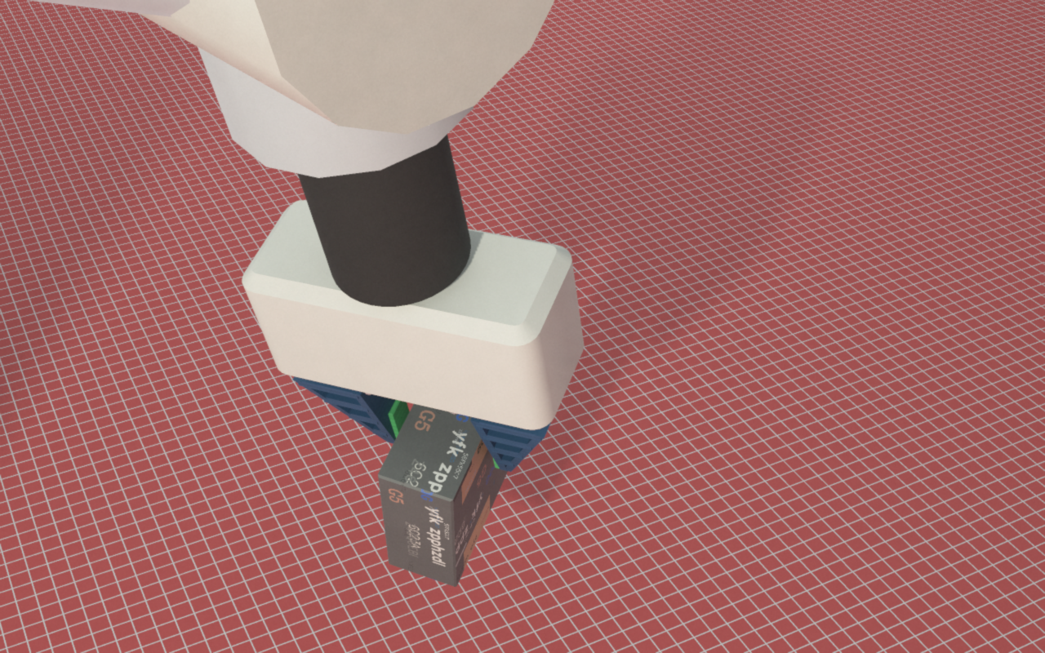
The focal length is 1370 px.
range point [378, 286] to point [614, 197] (cm) = 50.9
depth reading for point [389, 429] (cm) = 53.8
sensor-to-point [979, 43] distance (cm) = 113.6
camera-to-point [378, 286] distance (cm) = 43.9
distance between point [546, 27] and point [389, 429] (cm) = 69.4
measured depth of point [614, 197] (cm) = 93.0
distance camera to point [791, 162] (cm) = 97.0
d_depth(point [546, 27], point [420, 630]) (cm) = 54.4
